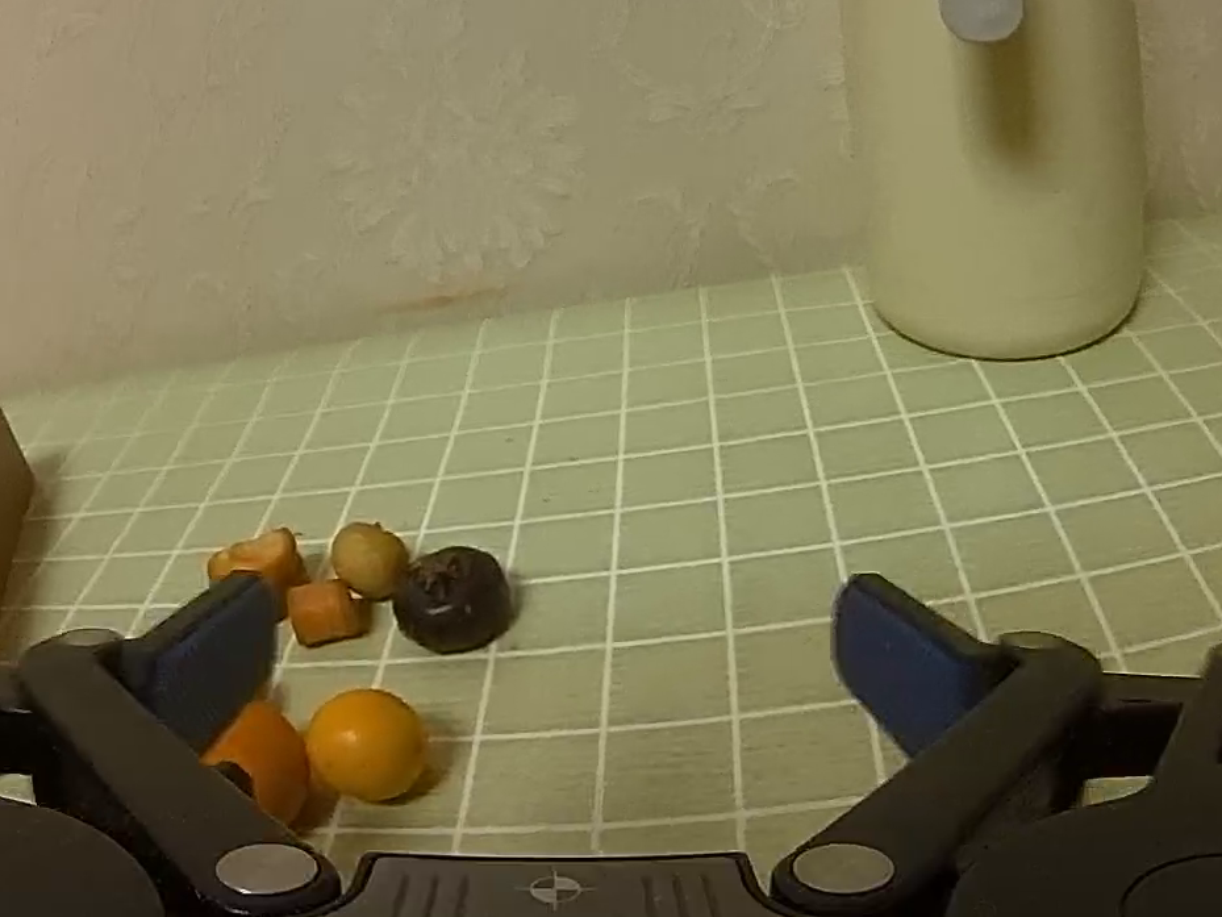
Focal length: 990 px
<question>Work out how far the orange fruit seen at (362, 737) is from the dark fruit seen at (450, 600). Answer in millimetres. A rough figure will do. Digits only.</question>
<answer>66</answer>
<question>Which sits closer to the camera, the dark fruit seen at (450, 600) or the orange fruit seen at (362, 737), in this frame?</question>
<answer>orange fruit</answer>
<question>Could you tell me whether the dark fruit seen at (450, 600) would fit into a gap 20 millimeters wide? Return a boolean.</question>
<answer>False</answer>
